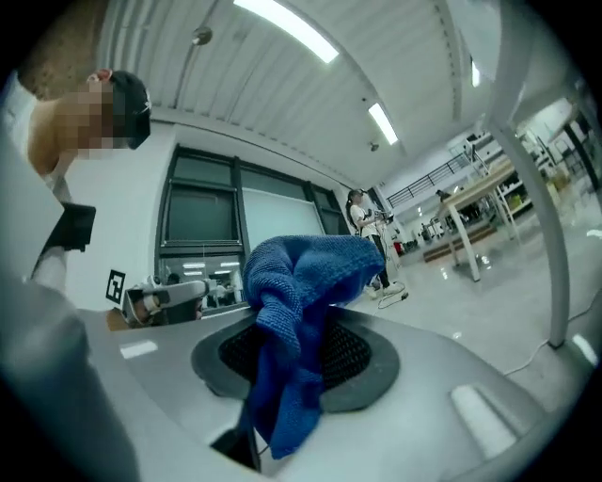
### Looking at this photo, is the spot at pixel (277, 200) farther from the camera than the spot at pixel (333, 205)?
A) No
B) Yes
A

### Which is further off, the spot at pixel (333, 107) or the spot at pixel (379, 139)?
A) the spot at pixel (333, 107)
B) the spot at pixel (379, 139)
B

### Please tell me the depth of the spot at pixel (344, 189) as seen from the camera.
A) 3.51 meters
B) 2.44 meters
A

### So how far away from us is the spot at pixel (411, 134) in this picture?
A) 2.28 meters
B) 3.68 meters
A

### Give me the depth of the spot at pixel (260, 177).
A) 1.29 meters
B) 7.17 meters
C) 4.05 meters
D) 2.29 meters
D

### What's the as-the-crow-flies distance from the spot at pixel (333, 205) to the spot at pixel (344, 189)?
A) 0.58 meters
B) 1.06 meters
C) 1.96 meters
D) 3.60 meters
A

